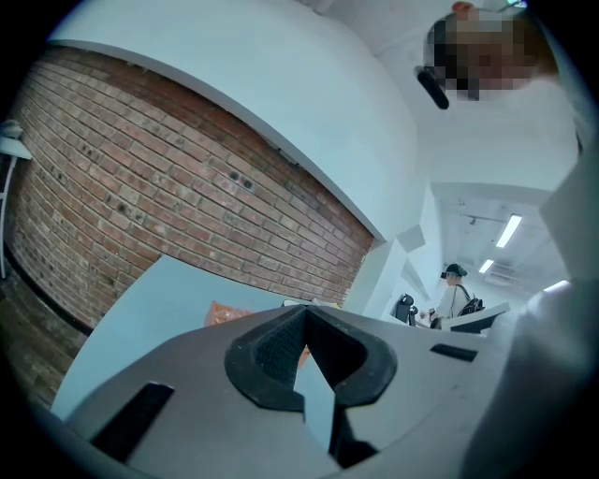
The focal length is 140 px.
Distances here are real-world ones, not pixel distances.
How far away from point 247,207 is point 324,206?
44.3 cm

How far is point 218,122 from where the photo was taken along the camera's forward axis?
18.14 inches

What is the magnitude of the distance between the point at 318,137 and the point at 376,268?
39.13 inches

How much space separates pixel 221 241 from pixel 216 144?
16.83 inches

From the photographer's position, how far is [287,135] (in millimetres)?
506

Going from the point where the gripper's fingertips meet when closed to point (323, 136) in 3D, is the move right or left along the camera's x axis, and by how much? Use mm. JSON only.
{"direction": "right", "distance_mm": 92}

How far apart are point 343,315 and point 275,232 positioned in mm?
637

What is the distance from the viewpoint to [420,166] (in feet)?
3.496

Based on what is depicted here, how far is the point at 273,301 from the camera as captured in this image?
0.649 m

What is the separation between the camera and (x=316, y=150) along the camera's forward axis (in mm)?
585

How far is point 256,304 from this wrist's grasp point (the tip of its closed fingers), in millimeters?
524

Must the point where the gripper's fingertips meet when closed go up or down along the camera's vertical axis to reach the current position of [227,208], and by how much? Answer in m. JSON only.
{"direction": "up", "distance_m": 0.186}

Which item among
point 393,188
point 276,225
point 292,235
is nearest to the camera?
point 276,225

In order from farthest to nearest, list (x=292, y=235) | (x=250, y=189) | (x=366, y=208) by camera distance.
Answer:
(x=366, y=208) > (x=292, y=235) > (x=250, y=189)

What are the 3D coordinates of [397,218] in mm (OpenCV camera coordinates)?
(805, -171, 1066)

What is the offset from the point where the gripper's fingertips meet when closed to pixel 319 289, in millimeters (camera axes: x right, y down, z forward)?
(110, 297, 824)

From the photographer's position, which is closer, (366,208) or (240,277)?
(240,277)

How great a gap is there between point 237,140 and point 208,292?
0.635m

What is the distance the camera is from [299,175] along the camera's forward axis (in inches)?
28.03

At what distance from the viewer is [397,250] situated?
1074mm

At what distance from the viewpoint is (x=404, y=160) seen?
3.436ft

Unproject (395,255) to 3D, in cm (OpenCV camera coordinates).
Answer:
(78.8, 14.8, 107.1)

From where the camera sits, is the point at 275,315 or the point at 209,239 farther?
the point at 209,239

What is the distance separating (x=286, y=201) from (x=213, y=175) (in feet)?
1.182

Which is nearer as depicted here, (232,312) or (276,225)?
(232,312)

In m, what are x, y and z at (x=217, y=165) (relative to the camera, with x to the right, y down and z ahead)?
(-0.359, -0.312, 0.508)

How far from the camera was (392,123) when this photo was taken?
896 mm
